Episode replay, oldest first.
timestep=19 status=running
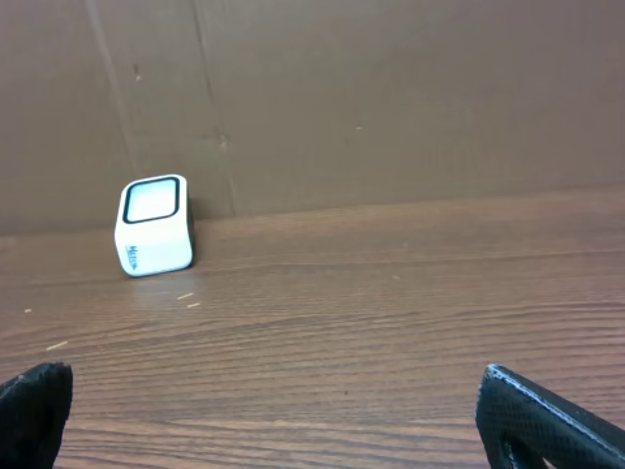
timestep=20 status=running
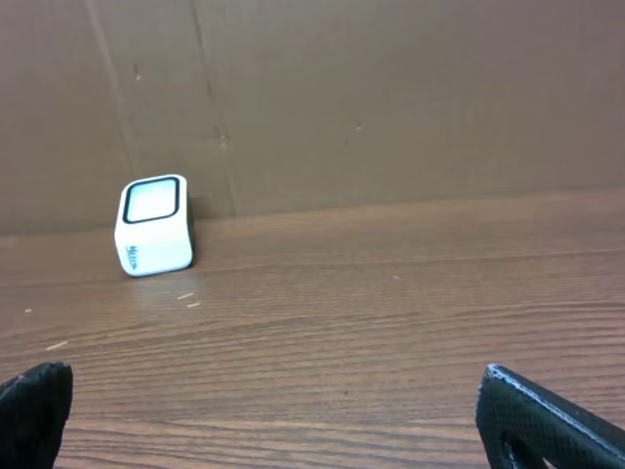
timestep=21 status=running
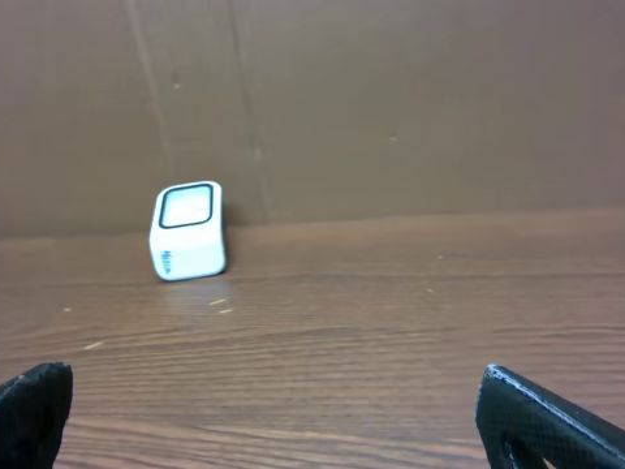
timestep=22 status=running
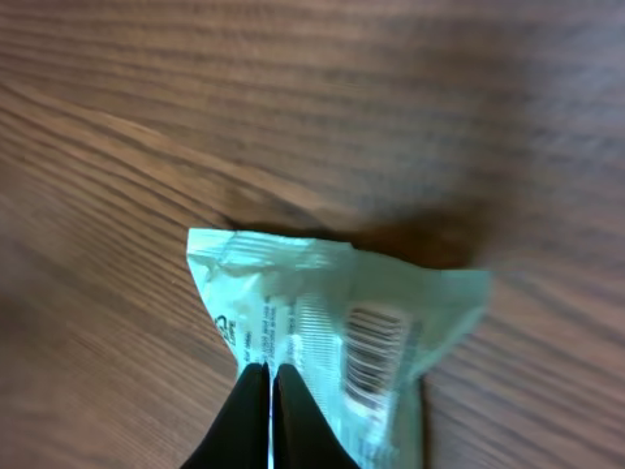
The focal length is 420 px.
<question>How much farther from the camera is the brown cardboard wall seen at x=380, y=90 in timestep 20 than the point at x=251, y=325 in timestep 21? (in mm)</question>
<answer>133 millimeters.</answer>
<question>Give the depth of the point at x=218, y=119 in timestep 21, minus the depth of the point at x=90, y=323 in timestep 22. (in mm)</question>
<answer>417 millimeters.</answer>
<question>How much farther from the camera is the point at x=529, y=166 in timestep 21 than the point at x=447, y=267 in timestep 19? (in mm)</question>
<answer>113 millimeters.</answer>
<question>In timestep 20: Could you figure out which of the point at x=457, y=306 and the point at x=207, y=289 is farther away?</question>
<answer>The point at x=207, y=289.</answer>
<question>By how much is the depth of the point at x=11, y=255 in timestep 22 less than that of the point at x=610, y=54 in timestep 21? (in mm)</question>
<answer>320 millimeters.</answer>
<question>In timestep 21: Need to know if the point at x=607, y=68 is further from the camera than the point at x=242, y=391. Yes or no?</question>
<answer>Yes.</answer>
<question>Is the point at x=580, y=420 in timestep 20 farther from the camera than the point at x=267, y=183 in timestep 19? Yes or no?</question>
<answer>No.</answer>
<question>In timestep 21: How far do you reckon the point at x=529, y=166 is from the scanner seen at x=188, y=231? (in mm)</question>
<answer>Around 448 millimeters.</answer>
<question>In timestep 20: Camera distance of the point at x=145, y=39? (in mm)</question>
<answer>Around 545 millimeters.</answer>
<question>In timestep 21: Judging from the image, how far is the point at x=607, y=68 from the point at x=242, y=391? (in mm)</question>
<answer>Around 540 millimeters.</answer>
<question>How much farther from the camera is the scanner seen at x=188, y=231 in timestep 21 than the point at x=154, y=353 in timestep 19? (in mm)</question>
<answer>129 millimeters.</answer>
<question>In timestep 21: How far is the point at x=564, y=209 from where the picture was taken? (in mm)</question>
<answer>Around 589 millimeters.</answer>
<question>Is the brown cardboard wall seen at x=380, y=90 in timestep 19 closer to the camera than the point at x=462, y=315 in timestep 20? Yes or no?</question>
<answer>No.</answer>
